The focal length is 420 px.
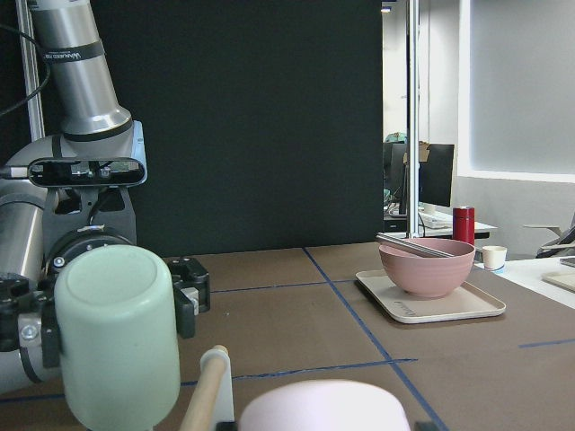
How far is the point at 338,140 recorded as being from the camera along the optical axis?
1431 mm

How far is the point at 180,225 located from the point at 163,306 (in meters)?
1.15

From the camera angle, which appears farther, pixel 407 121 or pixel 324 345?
pixel 407 121

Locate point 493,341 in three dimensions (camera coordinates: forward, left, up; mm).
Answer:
(665, -329, -205)

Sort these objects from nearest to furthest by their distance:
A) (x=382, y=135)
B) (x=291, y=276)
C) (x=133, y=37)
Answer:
(x=291, y=276) → (x=133, y=37) → (x=382, y=135)

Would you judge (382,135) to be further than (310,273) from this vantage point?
Yes

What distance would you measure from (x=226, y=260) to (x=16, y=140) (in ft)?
2.42

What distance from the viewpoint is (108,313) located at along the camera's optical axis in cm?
23.8

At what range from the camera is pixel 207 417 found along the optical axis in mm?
208

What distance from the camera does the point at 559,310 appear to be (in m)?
0.77

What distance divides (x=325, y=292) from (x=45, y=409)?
1.886ft

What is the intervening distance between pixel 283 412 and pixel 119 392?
0.16 metres

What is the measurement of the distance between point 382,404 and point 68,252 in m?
0.30

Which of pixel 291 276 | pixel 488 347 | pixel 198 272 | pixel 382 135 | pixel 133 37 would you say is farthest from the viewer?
pixel 382 135

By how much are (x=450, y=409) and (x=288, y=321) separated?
1.134ft

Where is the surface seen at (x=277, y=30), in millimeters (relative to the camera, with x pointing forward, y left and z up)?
(1355, 37, 598)

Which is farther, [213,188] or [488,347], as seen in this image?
[213,188]

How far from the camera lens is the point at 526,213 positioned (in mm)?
3533

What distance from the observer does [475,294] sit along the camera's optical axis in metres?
0.86

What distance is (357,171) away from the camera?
1455mm

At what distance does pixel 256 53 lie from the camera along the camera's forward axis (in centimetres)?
135.3

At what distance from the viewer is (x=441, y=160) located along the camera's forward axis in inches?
83.65

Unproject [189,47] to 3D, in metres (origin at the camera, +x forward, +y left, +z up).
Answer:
(1.321, 0.316, 0.532)
